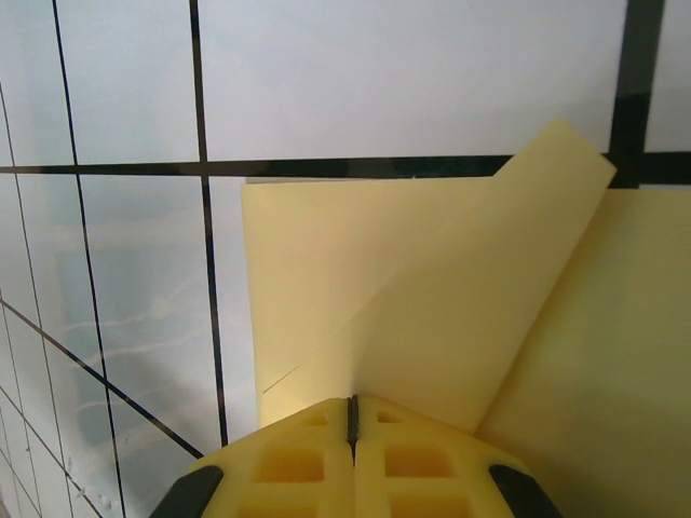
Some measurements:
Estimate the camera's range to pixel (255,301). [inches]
Roughly 4 in from the viewpoint.
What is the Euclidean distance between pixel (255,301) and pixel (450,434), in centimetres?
6 cm
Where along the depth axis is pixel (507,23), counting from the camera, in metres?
Depth: 0.06 m.
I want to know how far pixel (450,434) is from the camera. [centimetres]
Pixel (450,434) sits about 7 cm away.
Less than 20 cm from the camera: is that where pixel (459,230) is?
yep
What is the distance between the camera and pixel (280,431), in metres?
It's 0.07 m away.
